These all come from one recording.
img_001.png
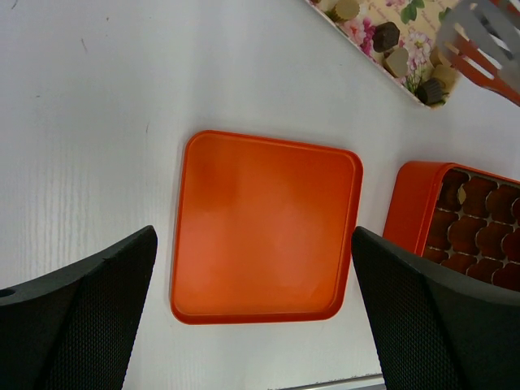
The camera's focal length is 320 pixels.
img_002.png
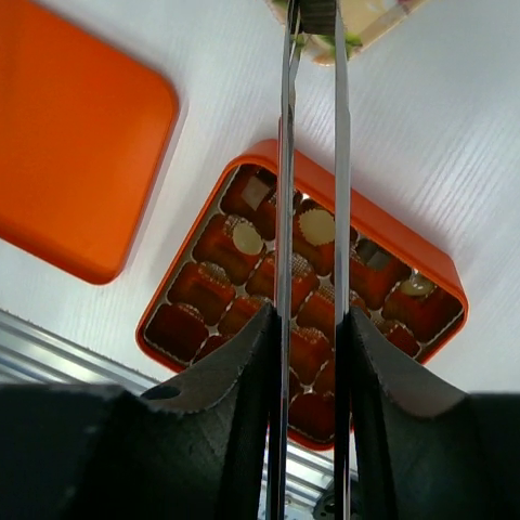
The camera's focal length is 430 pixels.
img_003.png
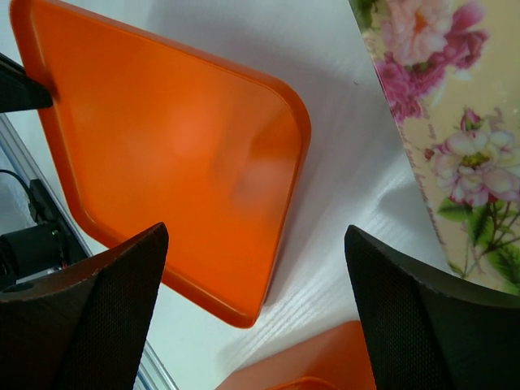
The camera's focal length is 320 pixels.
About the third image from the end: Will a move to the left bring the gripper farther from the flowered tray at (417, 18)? yep
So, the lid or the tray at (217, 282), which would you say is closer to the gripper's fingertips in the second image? the tray
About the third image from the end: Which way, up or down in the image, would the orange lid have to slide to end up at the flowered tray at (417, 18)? up
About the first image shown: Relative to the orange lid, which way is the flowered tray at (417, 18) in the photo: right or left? right
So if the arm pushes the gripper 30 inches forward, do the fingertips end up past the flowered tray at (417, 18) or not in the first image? yep
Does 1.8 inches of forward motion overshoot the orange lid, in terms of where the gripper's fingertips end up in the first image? nope
